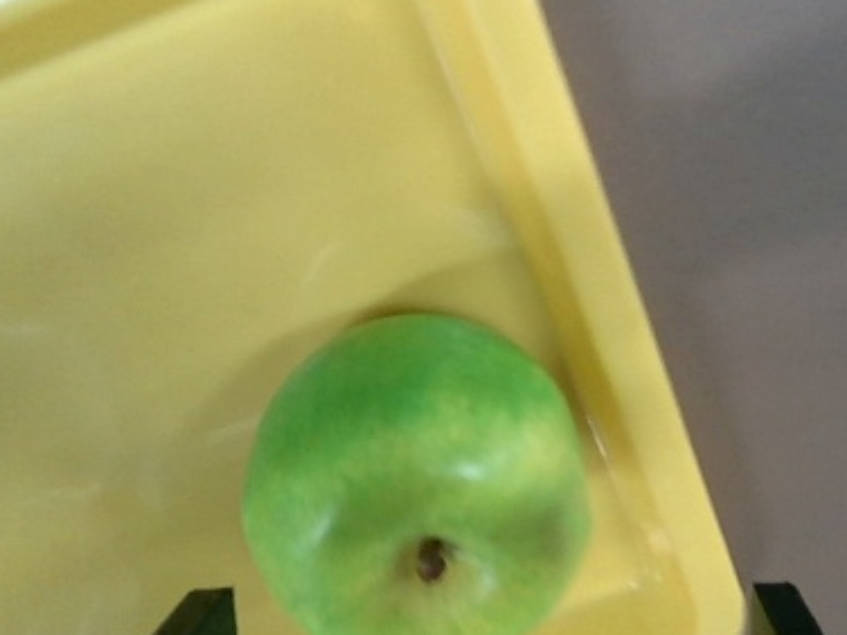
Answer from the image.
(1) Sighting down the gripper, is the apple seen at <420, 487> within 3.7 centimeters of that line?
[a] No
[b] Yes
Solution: b
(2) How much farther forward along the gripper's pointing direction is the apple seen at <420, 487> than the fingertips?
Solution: 17 millimeters
